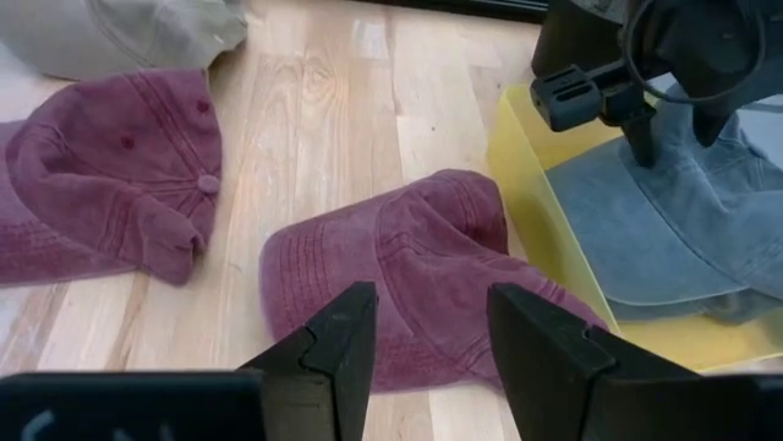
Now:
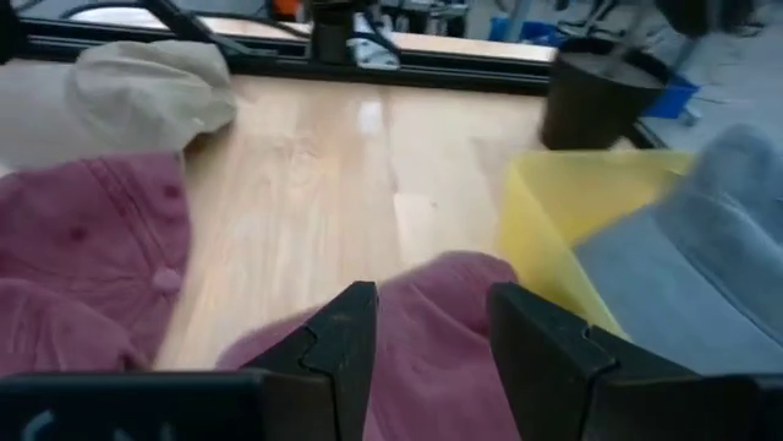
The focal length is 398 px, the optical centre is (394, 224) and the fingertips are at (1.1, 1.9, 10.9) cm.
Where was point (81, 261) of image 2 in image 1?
[133, 166]
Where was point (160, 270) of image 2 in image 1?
[201, 175]
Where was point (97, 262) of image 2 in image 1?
[146, 167]
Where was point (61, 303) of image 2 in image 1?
[142, 196]
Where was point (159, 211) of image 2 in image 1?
[194, 124]
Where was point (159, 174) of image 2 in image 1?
[193, 91]
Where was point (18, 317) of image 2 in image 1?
[110, 206]
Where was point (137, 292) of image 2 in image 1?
[185, 192]
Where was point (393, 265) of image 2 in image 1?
[397, 179]
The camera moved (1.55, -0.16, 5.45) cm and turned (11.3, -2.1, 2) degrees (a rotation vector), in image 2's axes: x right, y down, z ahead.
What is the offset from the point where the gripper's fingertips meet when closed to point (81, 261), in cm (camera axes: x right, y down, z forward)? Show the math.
Match in image 1: (133, 166)
Lens distortion: small
Corrected for the turn = (133, 166) rotated by (-11.3, 2.1, -2) degrees = (155, 254)
Parallax in x = 155 − 81 = 74 px
Pixels from centre = 155 − 394 = -239 px
Depth = (focal length × move right − pixels from centre × move ahead) / parallax = (398 × 1.55 − (-239) × 5.45) / 74 = (616.9 − (-1302.55)) / 74 = 1919.45 / 74 = 25.9 cm
Right of the camera ≈ -20.6 cm
Down from the camera ≈ 2.5 cm
Offset = (right, down, depth) − fingertips = (-20.6, 2.5, 25.9) − (1.1, 1.9, 10.9) = (-21.7, 0.6, 15.0) cm
If I closed now, would that point be between the fingertips? no
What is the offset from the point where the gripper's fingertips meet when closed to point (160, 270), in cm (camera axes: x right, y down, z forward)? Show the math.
Match in image 1: (201, 175)
Lens distortion: small
Corrected for the turn = (201, 175) rotated by (-11.3, 2.1, -2) degrees = (219, 260)
Parallax in x = 219 − 160 = 59 px
Pixels from centre = 219 − 394 = -175 px
Depth = (focal length × move right − pixels from centre × move ahead) / parallax = (398 × 1.55 − (-175) × 5.45) / 59 = (616.9 − (-953.75)) / 59 = 1570.65 / 59 = 26.6 cm
Right of the camera ≈ -15.8 cm
Down from the camera ≈ 3.1 cm
Offset = (right, down, depth) − fingertips = (-15.8, 3.1, 26.6) − (1.1, 1.9, 10.9) = (-16.9, 1.2, 15.7) cm
If I closed now, would that point be between the fingertips? no
